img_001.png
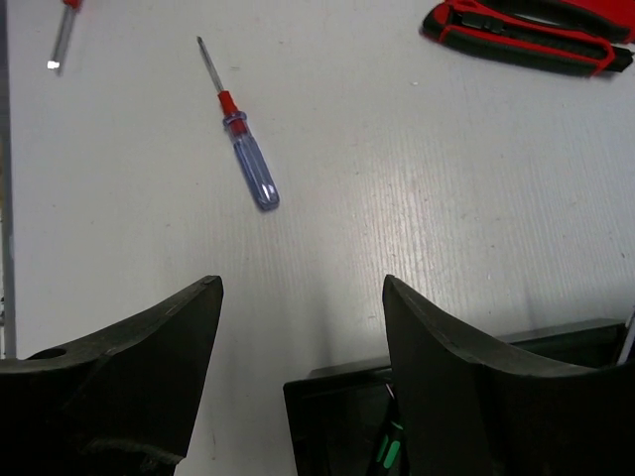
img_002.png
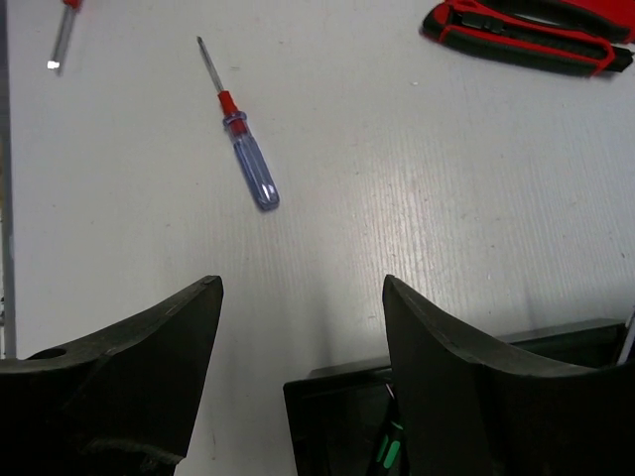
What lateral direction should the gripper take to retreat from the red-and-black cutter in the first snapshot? left
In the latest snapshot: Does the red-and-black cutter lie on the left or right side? right
